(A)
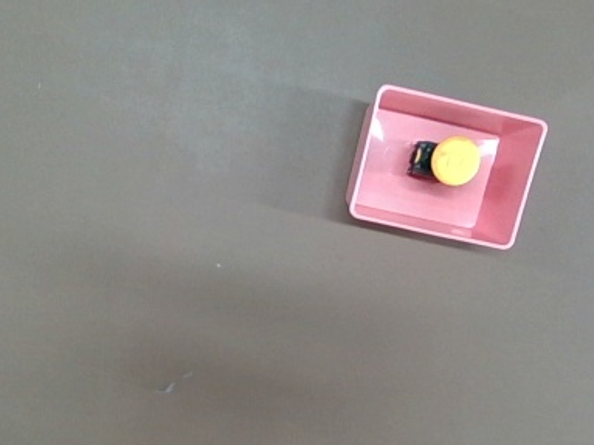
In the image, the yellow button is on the right.
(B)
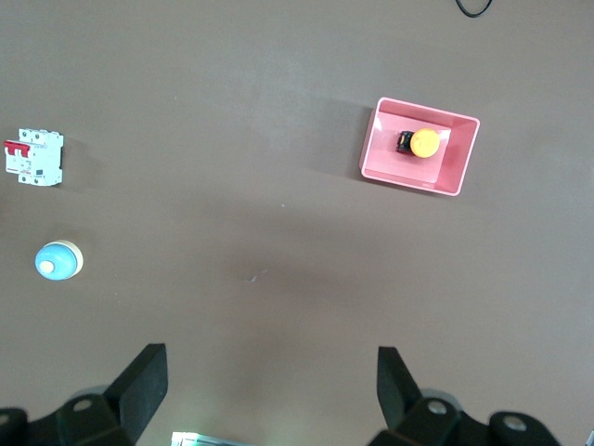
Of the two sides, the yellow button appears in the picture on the right.
